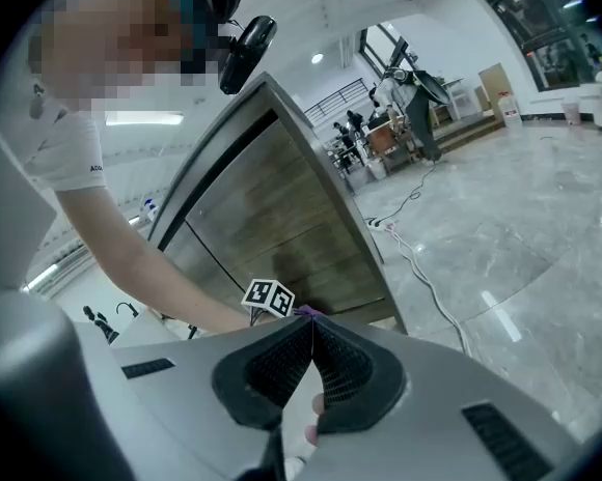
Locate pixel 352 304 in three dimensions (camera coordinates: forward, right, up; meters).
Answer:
(0.379, 0.132, -0.167)

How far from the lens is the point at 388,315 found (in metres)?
0.368

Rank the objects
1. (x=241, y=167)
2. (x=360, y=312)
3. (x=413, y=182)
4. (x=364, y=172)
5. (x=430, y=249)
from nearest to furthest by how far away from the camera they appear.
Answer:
(x=241, y=167) < (x=360, y=312) < (x=430, y=249) < (x=413, y=182) < (x=364, y=172)

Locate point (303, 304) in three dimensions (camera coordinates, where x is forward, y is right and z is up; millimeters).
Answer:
(422, 6, -179)

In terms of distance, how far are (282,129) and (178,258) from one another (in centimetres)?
53.5

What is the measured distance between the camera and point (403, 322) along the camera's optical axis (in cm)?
37.8

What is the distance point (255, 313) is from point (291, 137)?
335 millimetres

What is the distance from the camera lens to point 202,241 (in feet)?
1.350

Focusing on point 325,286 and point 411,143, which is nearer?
point 325,286

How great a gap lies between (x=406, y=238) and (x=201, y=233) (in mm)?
953

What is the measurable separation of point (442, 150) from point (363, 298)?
2.611 meters

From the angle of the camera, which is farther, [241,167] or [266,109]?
[241,167]

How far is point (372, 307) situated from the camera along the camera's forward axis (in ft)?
1.207

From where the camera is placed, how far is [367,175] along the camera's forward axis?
2.549 meters

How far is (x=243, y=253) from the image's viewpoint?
391 millimetres

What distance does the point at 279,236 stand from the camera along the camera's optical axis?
0.340m

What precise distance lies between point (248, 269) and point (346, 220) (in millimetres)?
283

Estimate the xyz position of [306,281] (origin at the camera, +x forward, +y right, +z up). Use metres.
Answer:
(0.379, 0.013, -0.101)

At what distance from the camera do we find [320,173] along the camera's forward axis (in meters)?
0.259

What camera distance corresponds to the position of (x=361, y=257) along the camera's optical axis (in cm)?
31.2

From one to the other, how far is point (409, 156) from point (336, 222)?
9.003ft

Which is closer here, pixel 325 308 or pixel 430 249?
pixel 325 308

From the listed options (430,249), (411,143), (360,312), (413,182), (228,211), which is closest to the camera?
(228,211)
